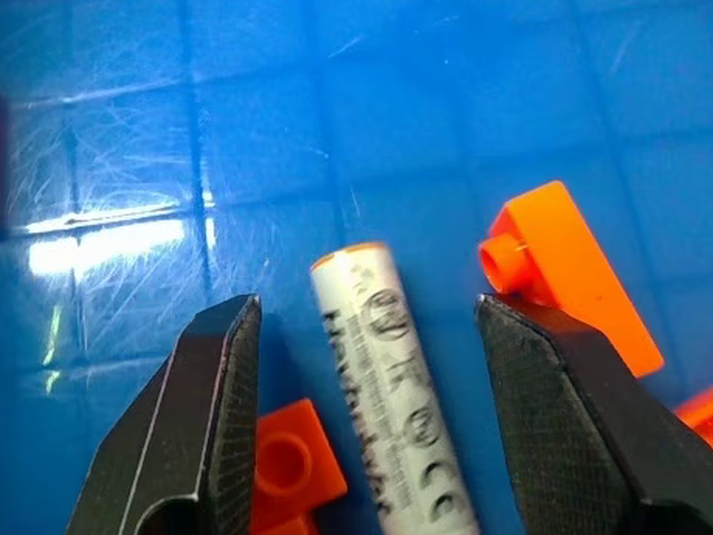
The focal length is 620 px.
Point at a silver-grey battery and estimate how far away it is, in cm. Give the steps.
Location: (394, 408)
Opposite edges: (352, 416), (434, 392)
Apparent span = √((434 - 352)² + (416 - 392)²) = 85 px
Physical span ≈ 1.4 cm
Depth = focal length · physical span / apparent span = 620 · 1.4 / 85 = 10.2 cm
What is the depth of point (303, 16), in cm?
13.4
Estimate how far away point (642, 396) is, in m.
0.069
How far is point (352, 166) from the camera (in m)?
0.124
